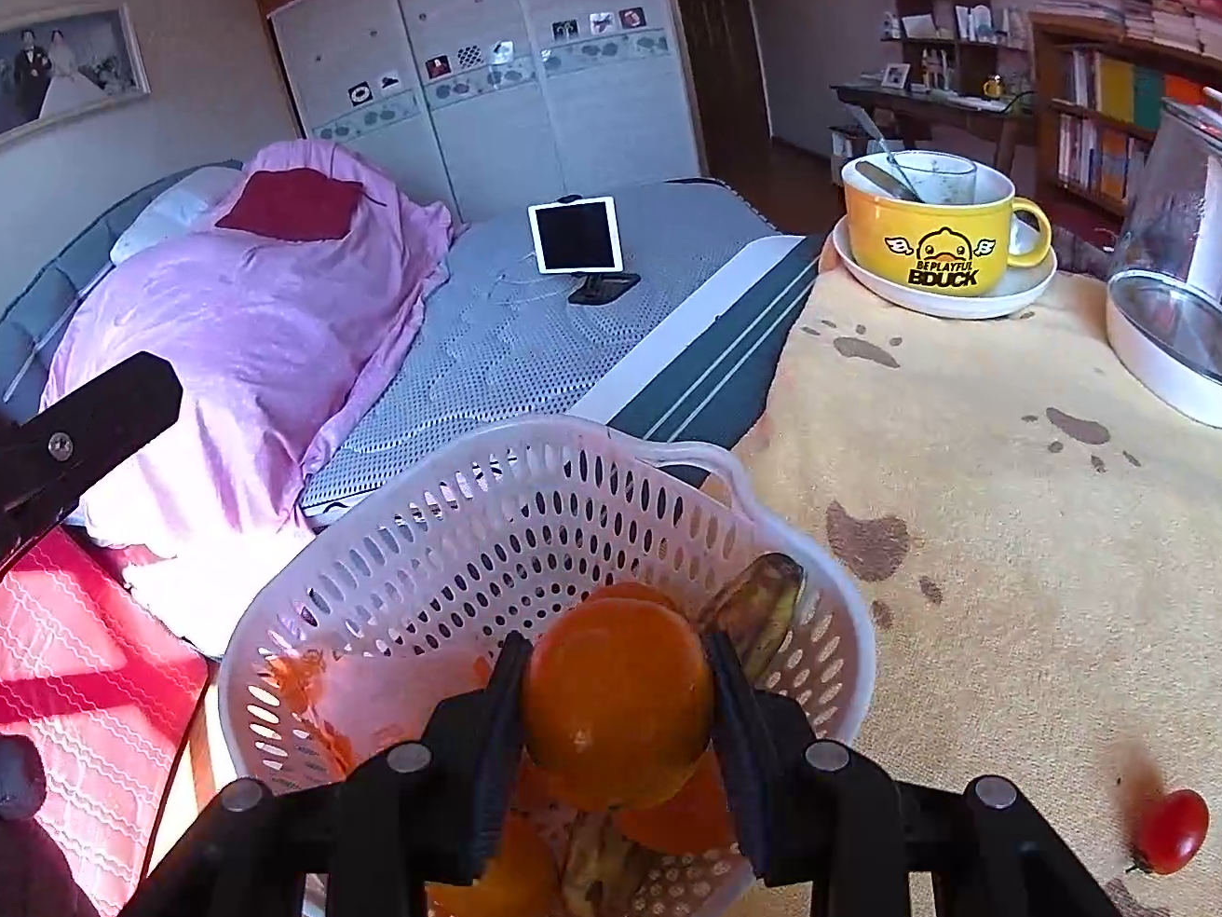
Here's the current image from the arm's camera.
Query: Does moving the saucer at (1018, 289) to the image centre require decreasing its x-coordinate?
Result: yes
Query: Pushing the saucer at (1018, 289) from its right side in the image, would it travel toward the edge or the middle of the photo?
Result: the middle
